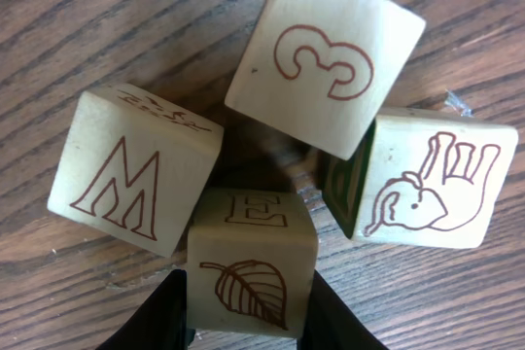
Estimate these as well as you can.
Input: If you flipped this picture across its vertical axis, on which side of the tan-and-white letter cube @ (141, 151) would the elephant cube @ (411, 193) be: right or left?
Output: left
Input: Which side of the tan-and-white letter cube @ (141, 151), right or left as the camera sees it, would you poke so that it slides farther from the elephant cube @ (411, 193)?
Output: right
